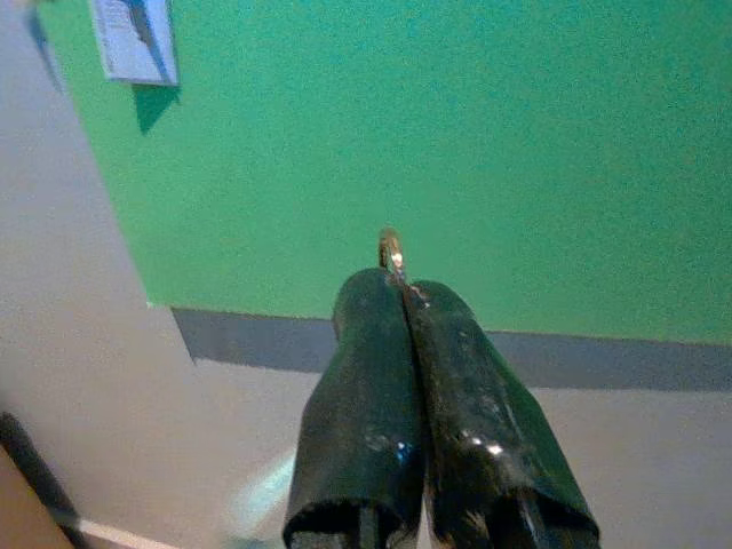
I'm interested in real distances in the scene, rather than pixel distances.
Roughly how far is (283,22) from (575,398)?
346 millimetres

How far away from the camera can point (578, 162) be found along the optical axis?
267 mm

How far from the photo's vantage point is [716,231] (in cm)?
26.2

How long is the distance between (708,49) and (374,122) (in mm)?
179

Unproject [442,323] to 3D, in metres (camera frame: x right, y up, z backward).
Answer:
(0.013, -0.008, -0.074)

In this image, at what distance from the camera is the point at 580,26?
23.7 centimetres

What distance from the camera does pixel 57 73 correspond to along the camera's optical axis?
36.0 centimetres

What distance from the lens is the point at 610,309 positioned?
305 mm

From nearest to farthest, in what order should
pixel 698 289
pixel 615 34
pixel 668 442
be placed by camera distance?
pixel 615 34 < pixel 698 289 < pixel 668 442

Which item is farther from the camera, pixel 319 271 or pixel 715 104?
pixel 319 271

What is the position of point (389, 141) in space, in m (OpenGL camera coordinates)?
(0.018, 0.084, -0.296)

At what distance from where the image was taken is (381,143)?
0.298 metres

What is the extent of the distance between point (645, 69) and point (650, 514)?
1.232 ft

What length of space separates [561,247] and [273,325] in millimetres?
254

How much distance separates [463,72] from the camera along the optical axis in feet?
0.865

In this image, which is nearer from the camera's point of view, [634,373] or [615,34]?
[615,34]

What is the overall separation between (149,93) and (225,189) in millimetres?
86

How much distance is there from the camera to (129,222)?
40.5 cm

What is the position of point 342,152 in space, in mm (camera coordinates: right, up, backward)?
(-13, 80, -309)

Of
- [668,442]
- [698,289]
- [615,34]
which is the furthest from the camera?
[668,442]

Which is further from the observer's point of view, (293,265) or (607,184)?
(293,265)

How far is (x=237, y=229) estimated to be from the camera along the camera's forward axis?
36.8 cm

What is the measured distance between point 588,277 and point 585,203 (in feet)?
0.170
